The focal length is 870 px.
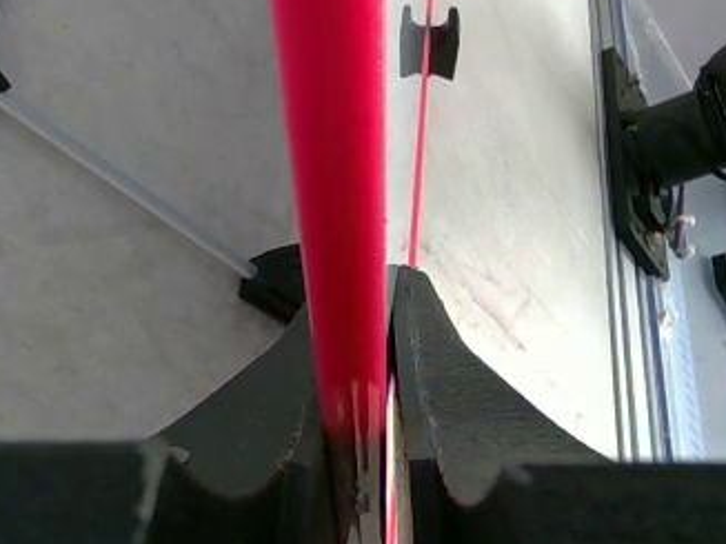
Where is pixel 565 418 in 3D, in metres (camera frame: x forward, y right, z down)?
(0.420, 0.096, 0.069)

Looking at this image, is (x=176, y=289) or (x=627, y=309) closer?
(x=176, y=289)

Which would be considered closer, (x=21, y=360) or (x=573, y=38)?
(x=21, y=360)

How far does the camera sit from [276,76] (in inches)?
11.41

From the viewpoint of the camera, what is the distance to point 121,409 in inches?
8.33

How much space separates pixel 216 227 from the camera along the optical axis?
250 millimetres

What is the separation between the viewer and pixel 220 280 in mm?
247

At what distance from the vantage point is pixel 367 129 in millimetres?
65

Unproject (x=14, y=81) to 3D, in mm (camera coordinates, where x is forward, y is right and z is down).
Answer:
(207, -84, -46)

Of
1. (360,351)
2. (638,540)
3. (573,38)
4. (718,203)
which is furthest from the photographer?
(718,203)

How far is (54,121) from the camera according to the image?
214mm

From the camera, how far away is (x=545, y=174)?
1.596ft

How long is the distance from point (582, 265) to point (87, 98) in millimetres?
336

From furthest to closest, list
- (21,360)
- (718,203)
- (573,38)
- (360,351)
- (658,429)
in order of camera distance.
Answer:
(718,203), (573,38), (658,429), (21,360), (360,351)

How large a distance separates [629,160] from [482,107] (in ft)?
0.627

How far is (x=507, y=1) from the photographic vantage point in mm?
512

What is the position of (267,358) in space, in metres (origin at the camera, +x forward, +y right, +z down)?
(0.104, -0.011, 0.010)

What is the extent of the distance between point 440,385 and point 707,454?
538 millimetres

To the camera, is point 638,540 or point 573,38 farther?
point 573,38

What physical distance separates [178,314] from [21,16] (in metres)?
0.085

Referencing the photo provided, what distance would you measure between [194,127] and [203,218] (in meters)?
0.028

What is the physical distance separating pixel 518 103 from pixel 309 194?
0.431 metres

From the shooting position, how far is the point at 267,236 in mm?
267
